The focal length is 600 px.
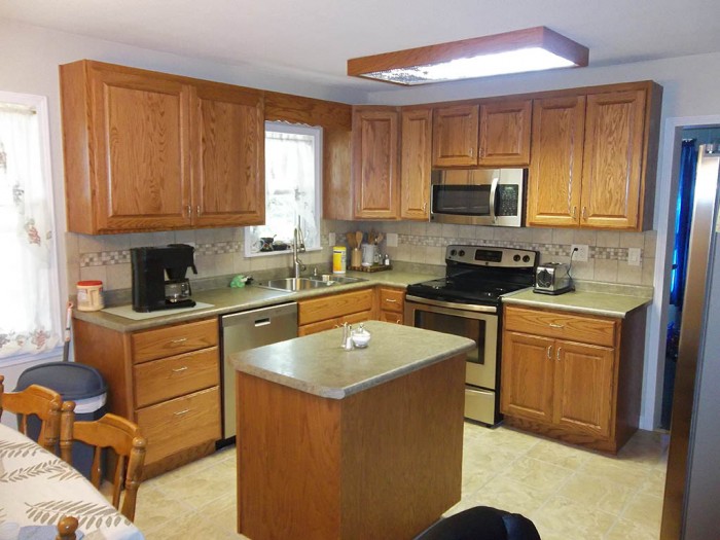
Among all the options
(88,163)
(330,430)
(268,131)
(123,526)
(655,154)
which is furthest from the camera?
(268,131)

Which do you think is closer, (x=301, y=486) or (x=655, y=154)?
(x=301, y=486)

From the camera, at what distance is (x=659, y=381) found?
404 centimetres

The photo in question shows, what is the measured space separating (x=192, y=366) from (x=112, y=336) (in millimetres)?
465

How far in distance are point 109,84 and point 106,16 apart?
0.36 metres

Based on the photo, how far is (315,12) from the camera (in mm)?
2795

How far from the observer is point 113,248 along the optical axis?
11.8 ft

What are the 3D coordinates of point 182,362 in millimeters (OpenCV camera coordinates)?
(-982, 513, 3336)

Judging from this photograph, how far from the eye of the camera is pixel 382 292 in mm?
4590

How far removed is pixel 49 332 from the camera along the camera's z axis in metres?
3.35

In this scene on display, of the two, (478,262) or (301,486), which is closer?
(301,486)

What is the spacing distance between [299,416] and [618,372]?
2.15m

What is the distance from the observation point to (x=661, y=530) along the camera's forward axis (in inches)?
82.8

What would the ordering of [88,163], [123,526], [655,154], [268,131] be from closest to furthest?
[123,526] → [88,163] → [655,154] → [268,131]

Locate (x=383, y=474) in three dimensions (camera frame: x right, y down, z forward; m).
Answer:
(0.09, 0.82, 2.42)

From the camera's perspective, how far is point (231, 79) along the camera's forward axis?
413 centimetres

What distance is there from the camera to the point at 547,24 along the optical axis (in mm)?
2857

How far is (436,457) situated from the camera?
2705 mm

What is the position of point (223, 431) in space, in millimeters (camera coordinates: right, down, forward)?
(-816, 967, 3607)

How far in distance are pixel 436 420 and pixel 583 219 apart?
1.90 m

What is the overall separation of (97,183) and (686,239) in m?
4.14

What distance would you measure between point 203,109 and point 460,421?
232 centimetres

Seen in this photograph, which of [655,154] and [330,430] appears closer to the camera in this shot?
[330,430]
